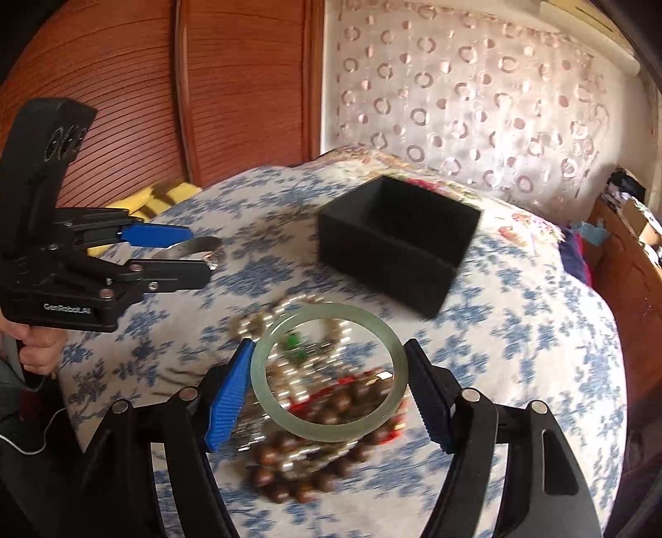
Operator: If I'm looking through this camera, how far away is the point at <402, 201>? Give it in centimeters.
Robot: Roughly 28.3 cm.
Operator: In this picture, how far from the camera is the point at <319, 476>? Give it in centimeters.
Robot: Roughly 10.9 cm.
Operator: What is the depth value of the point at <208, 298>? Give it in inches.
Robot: About 8.4 in.
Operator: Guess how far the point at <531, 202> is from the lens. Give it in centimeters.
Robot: Its depth is about 147.7 cm.
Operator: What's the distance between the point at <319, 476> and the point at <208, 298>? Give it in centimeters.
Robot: That's roughly 17.3 cm.
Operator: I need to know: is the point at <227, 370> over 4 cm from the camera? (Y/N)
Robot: Y
